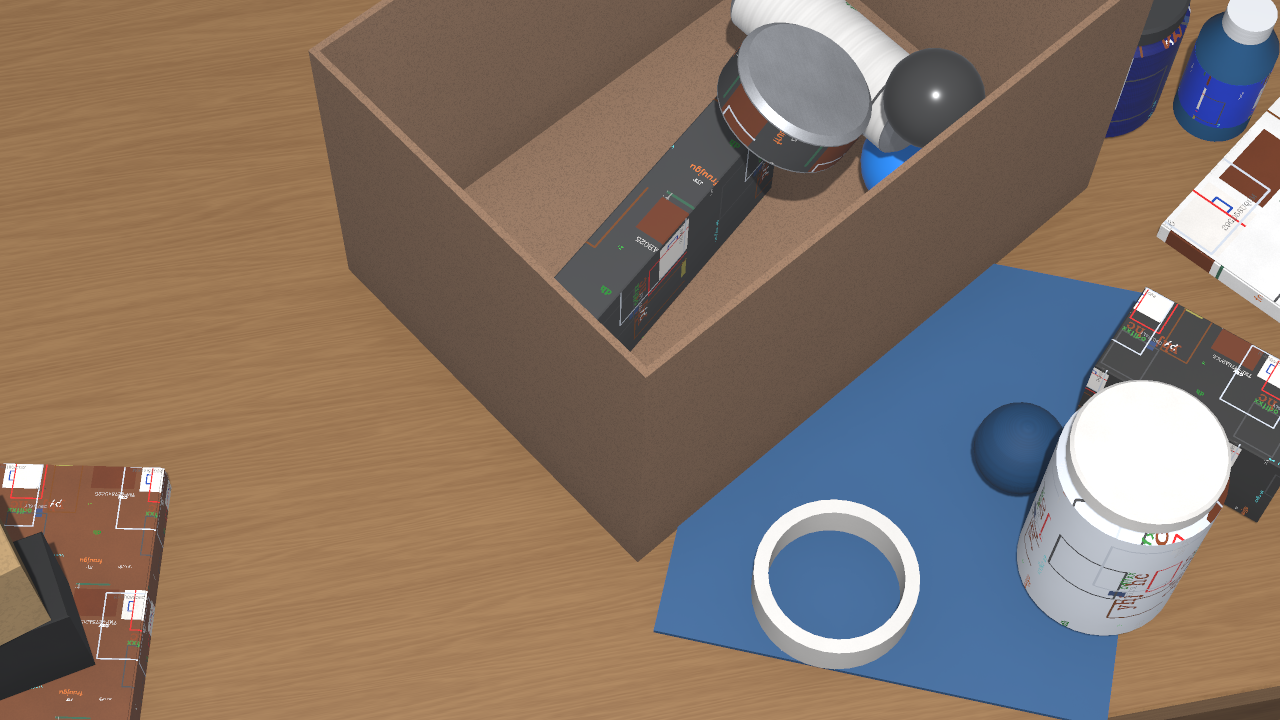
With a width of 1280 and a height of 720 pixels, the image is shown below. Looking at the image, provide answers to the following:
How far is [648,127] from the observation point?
4.601 feet

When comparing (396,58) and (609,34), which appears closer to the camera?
(396,58)

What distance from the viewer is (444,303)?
124.5cm

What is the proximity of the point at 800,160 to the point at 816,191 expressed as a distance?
0.141 meters

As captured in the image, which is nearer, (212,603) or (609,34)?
(212,603)

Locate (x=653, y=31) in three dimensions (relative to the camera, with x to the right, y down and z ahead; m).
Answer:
(0.009, -0.208, 1.412)

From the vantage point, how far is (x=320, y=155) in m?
1.391

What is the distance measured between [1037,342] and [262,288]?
0.467 meters

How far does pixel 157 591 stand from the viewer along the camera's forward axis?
124.8 cm

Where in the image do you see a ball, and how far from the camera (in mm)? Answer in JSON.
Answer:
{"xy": [1016, 446], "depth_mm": 1243}

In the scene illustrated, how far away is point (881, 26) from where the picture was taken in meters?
1.444

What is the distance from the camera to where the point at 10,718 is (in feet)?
3.886

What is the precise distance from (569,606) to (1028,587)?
0.842ft

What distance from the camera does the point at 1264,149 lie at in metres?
1.390

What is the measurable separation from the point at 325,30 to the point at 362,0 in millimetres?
33

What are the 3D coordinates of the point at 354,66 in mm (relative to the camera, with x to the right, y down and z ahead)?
(-153, -157, 1193)

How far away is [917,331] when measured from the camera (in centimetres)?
133.5

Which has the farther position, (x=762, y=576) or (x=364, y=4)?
(x=364, y=4)
